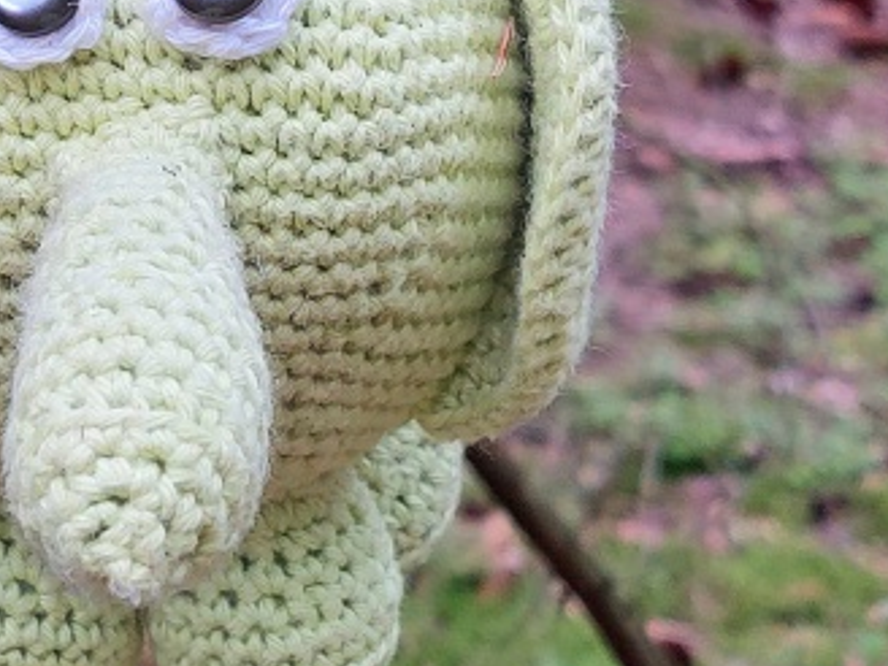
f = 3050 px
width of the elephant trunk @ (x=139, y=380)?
0.032 m
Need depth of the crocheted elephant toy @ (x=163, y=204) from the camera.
0.395 m
